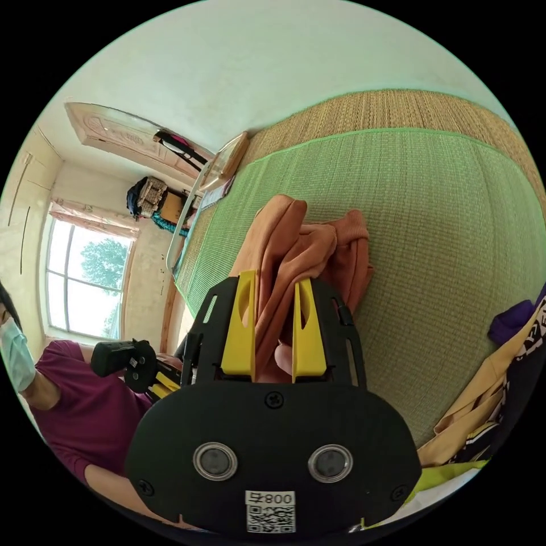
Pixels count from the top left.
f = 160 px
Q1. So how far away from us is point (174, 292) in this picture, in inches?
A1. 126.1 in

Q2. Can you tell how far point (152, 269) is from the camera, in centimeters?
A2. 280.7 cm

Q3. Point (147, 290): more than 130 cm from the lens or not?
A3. yep

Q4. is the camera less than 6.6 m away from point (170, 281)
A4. yep

